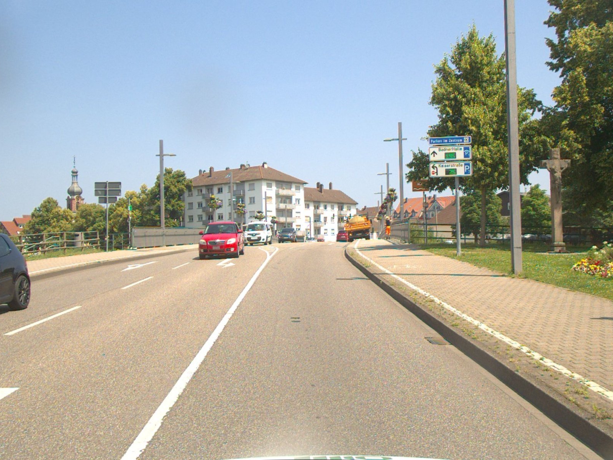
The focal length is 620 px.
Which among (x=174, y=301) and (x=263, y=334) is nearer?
(x=263, y=334)

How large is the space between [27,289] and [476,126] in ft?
61.1

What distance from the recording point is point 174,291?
46.8ft

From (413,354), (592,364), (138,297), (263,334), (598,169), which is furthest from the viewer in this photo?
(598,169)

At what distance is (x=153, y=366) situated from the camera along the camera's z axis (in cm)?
676

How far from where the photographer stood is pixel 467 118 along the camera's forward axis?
85.3 feet

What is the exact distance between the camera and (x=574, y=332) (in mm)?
7860

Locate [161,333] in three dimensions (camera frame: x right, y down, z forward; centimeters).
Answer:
(-205, 140, 876)

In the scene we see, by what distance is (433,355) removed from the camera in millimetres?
7458

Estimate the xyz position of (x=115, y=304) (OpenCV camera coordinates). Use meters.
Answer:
(-3.74, 1.40, 12.17)

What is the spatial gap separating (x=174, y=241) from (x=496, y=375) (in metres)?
40.2

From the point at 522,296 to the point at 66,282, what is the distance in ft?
41.6

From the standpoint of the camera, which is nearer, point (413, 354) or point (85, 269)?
point (413, 354)

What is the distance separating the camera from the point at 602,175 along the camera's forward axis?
2557cm

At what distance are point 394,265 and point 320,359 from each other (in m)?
12.2

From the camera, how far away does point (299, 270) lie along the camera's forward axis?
19.4 metres

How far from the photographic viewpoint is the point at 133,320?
399 inches

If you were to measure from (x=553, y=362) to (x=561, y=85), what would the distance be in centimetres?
2207

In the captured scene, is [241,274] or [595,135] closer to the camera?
[241,274]

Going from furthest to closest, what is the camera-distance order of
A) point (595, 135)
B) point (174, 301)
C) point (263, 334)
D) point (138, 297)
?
1. point (595, 135)
2. point (138, 297)
3. point (174, 301)
4. point (263, 334)

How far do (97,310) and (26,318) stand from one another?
3.94 feet

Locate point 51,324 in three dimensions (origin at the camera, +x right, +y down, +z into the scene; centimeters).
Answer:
(-410, 146, 1000)

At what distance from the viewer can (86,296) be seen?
13.8 m
